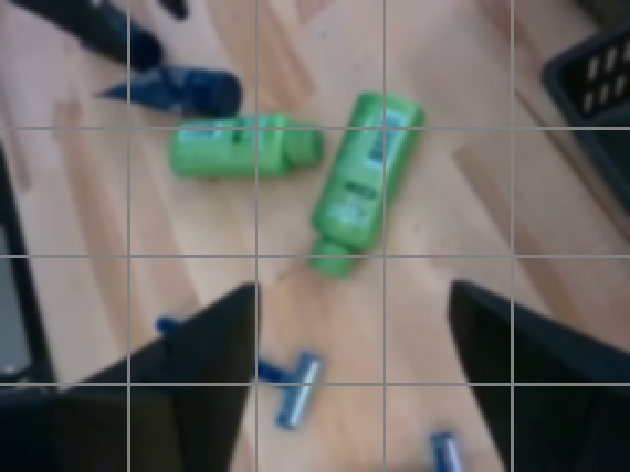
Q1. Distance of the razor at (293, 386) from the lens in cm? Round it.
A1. 23

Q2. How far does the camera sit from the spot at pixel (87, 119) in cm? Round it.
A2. 35

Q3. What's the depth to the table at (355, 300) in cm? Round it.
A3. 24

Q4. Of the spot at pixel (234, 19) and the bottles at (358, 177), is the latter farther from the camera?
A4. no

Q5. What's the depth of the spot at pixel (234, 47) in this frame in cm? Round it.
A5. 30

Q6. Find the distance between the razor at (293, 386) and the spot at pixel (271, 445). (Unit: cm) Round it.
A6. 4

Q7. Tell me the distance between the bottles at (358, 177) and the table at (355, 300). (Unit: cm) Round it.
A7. 7

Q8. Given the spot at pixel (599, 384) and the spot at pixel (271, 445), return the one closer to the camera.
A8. spot at pixel (599, 384)

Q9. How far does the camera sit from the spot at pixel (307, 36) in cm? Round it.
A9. 28

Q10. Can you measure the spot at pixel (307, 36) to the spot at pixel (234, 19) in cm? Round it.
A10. 6

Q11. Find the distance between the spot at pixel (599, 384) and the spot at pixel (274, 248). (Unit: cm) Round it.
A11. 21

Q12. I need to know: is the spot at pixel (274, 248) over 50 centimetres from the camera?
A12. no

